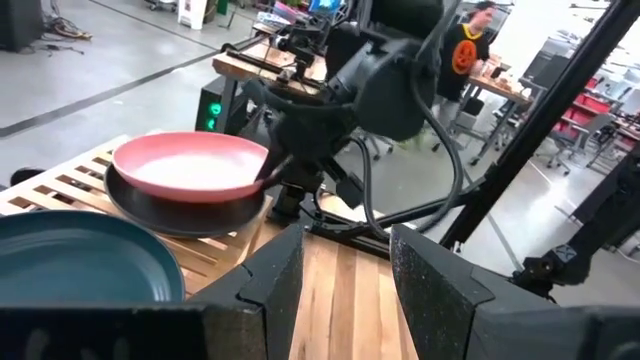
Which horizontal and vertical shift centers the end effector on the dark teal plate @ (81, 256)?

0.227 m to the left; 0.105 m down

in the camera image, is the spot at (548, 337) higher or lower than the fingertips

Lower

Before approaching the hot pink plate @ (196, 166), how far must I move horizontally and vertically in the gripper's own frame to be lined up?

0.182 m to the left; 0.074 m down

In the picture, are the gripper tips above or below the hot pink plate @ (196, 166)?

Below

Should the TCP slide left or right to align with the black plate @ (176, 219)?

Left

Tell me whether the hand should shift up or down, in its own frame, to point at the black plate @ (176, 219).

Down

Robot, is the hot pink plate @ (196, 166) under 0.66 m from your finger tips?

Yes

